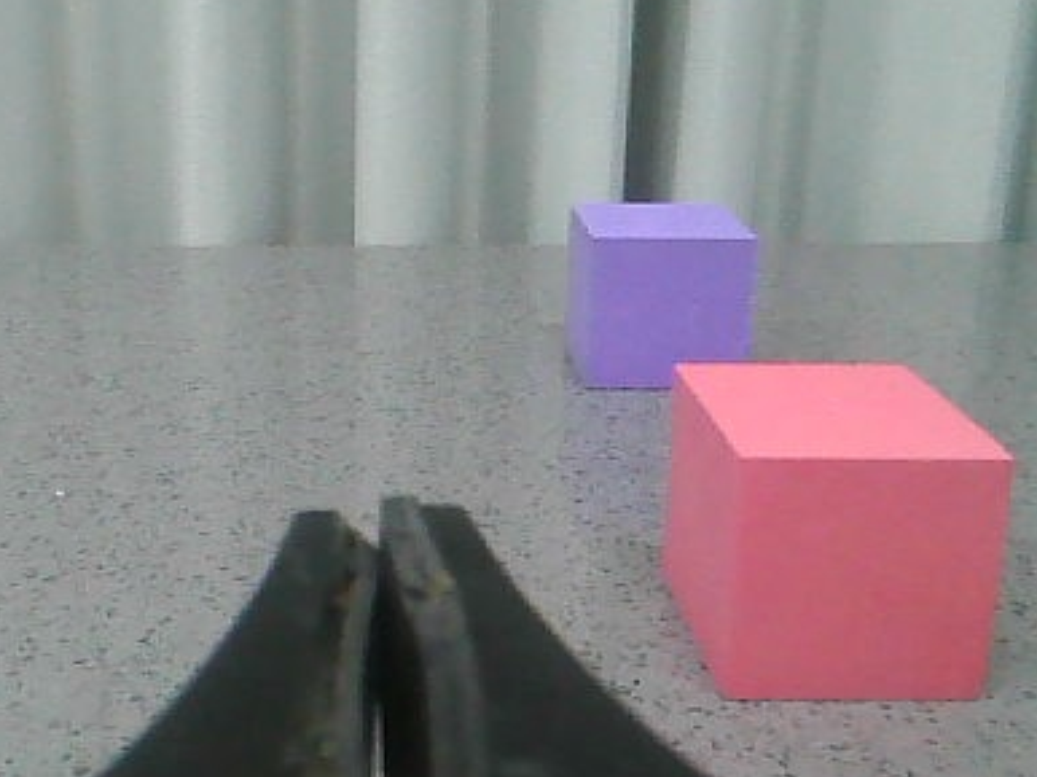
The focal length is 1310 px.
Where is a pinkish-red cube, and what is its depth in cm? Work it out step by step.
Location: (834, 525)
Edge pixels: (664, 532), (1006, 532)
Span in the image = 1006 - 664 = 342 px
True span ≈ 8.3 cm
Depth = focal length × true span / span in the image = 1310 × 8.3 / 342 = 31.8 cm
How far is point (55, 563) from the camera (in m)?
0.363
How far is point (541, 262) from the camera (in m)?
0.675
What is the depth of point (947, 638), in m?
0.298
